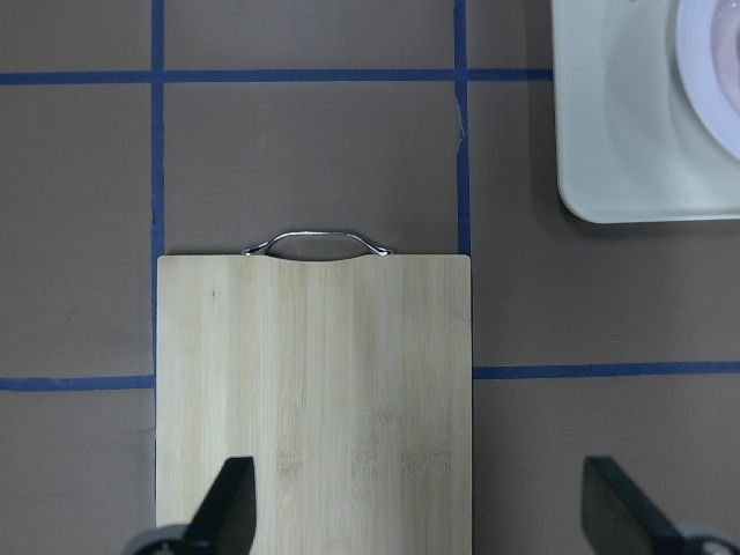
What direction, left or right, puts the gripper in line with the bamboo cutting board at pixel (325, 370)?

left

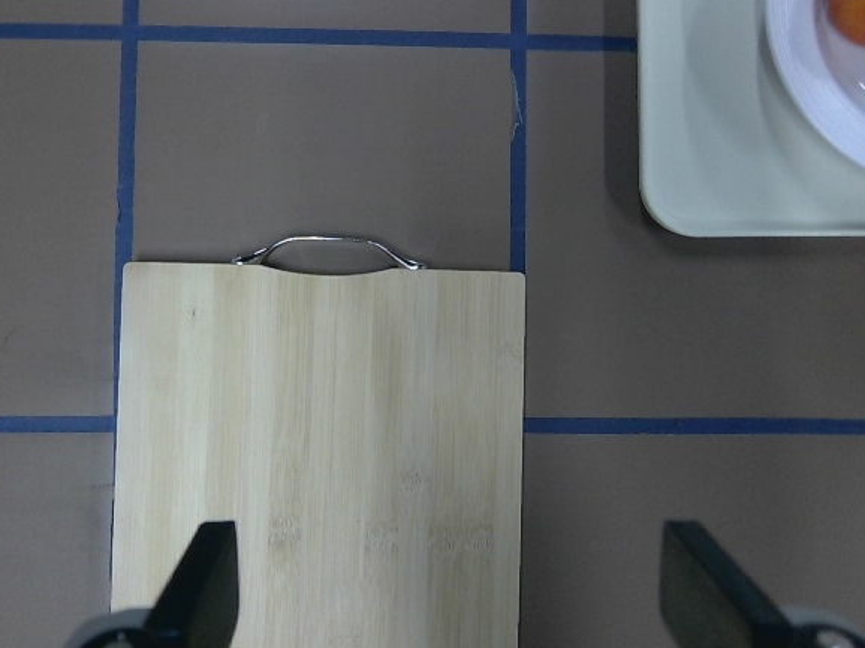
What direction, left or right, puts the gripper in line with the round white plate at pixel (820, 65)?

right

